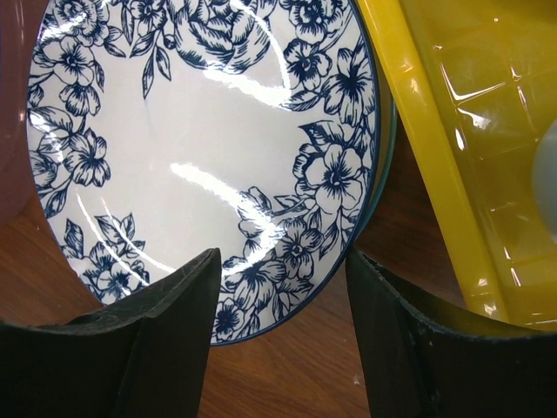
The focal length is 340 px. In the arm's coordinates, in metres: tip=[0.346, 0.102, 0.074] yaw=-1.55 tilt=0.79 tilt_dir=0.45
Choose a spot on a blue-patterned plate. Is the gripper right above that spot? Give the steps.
Blue-patterned plate: at (196, 125)
Where the gripper would land: (293, 248)
Error right in the image ≈ -0.060 m
Error up in the image ≈ 0.058 m
Image right, in the arm's axes = (cos(yaw), sin(yaw)) = (cos(-1.55), sin(-1.55)) = (0.021, -1.000)
Image up, in the arm's axes = (-sin(yaw), cos(yaw)) = (1.000, 0.021)
Move = error right · image right + error up · image up = -0.060 · (0.021, -1.000) + 0.058 · (1.000, 0.021) = (0.057, 0.061) m
Target = tip + move = (0.346, 0.102) + (0.057, 0.061) = (0.403, 0.163) m
Distance to move = √(0.057² + 0.061²) = 0.083 m
Lined up (within 0.02 m)? 0.083 ≥ 0.02, so no
